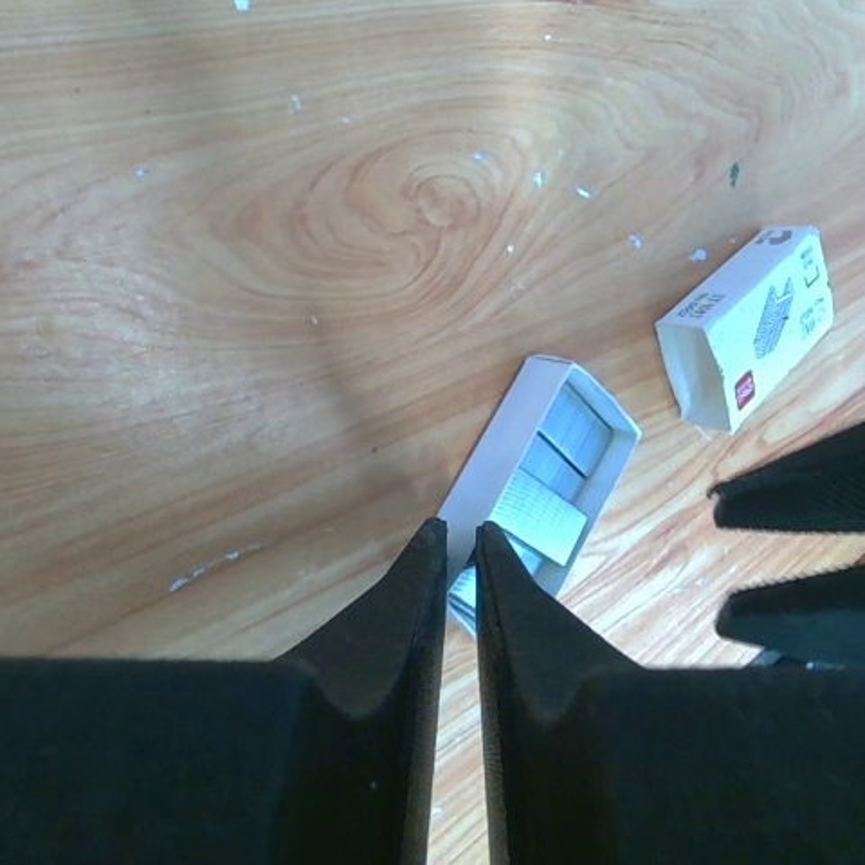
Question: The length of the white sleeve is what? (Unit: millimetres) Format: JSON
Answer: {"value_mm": 58}

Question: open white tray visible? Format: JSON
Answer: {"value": true}

